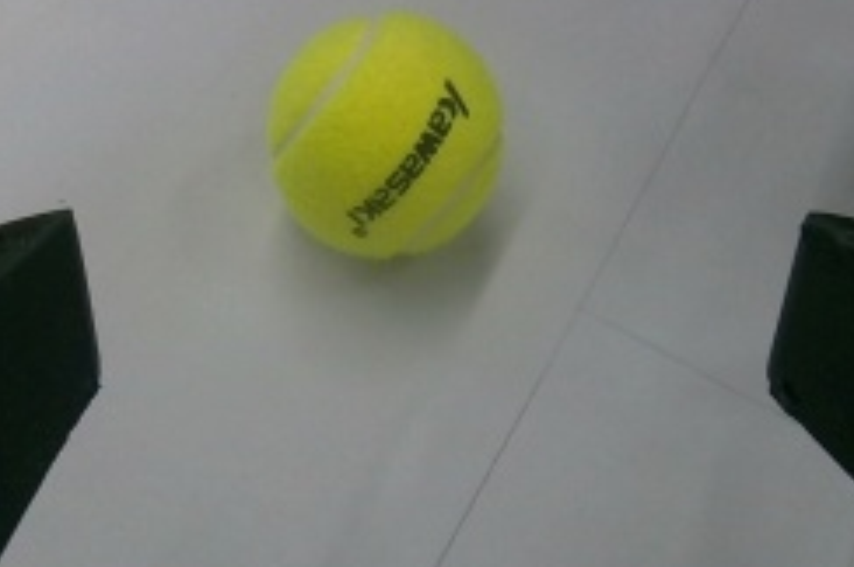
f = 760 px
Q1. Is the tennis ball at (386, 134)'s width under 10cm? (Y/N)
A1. Y

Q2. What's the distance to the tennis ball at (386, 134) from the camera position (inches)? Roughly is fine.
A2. around 7in

